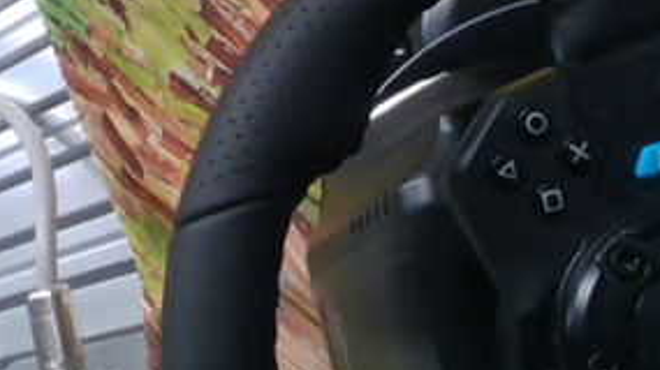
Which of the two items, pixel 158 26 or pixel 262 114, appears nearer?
pixel 262 114

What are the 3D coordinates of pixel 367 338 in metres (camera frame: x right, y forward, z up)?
(0.014, 0.403, -0.058)

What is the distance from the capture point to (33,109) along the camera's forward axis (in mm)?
685

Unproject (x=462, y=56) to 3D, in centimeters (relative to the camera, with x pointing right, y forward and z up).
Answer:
(4.2, 33.4, 4.1)

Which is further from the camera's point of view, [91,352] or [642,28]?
[91,352]

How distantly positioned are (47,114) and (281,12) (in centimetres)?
44.0

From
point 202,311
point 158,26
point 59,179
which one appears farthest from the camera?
point 59,179

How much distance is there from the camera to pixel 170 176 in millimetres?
618

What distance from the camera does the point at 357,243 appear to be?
1.311 ft

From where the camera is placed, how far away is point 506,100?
0.934 feet

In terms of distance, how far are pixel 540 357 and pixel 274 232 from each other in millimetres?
81

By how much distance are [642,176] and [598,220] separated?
1.6cm

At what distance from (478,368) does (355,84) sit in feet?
0.363

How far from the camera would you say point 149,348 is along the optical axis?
63.8 cm

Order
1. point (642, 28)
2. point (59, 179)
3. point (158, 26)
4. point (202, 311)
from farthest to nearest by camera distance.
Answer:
point (59, 179), point (158, 26), point (642, 28), point (202, 311)

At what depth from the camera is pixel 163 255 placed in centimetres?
62.9

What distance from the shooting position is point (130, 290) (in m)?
0.644

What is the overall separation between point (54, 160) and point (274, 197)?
17.53 inches

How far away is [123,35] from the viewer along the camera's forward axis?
24.73 inches

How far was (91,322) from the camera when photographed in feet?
2.177

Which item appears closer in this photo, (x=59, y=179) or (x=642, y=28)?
(x=642, y=28)

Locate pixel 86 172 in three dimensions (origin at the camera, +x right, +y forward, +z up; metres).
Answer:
(-0.155, 0.660, 0.008)

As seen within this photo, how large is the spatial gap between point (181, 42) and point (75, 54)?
9.5 centimetres
